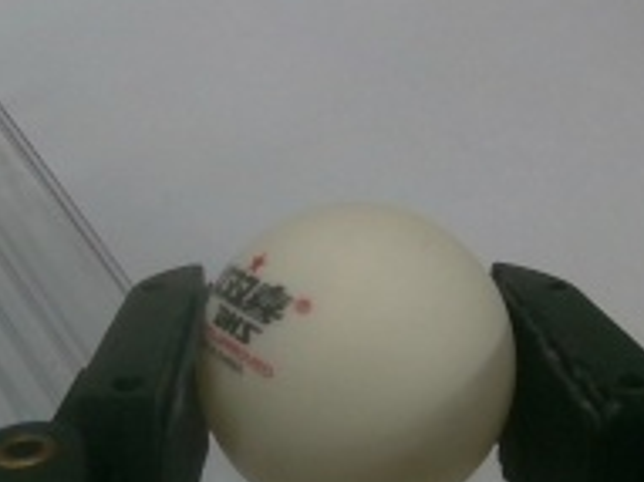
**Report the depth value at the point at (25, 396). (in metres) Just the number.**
0.21

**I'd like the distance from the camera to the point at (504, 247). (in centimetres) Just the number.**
29

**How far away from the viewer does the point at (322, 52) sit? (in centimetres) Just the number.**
31

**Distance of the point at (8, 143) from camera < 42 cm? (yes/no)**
Yes.

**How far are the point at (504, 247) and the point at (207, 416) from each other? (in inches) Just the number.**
8

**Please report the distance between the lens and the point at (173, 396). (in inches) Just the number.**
3

